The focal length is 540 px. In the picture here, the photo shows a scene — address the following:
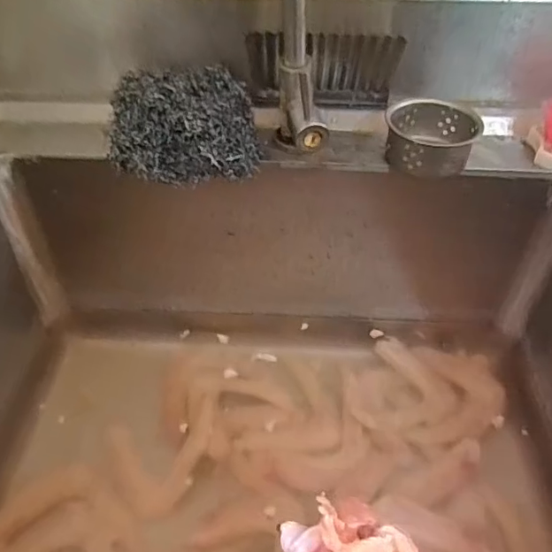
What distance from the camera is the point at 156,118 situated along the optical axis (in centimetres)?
42.5

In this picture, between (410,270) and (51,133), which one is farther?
(410,270)

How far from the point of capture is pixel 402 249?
512 mm

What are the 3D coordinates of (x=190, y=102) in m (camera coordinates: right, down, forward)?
(-0.068, -0.138, 0.427)

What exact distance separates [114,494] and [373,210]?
0.34 m

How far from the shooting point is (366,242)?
507 millimetres

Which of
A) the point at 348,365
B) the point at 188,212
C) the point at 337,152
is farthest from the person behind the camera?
the point at 348,365

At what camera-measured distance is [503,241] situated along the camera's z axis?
1.654ft

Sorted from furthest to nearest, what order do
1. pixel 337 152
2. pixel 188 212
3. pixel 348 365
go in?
1. pixel 348 365
2. pixel 188 212
3. pixel 337 152

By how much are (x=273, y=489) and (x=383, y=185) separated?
11.26 inches

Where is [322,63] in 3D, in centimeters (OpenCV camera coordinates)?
(3.8, -17.6, 44.6)

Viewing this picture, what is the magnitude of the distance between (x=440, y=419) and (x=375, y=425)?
6.3 cm

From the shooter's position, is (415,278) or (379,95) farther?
(415,278)

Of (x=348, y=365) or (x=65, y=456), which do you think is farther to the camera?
(x=348, y=365)

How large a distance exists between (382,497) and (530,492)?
5.16 inches

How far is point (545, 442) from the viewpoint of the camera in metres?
0.48

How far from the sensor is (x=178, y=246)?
53.6 centimetres

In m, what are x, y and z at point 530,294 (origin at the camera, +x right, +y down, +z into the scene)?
(0.246, 0.018, 0.521)

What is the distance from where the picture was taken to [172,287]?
562 mm

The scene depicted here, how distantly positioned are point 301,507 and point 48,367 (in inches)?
11.26

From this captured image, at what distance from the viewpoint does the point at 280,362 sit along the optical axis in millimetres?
568

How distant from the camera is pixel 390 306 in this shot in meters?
0.57

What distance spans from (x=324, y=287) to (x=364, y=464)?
0.17 metres
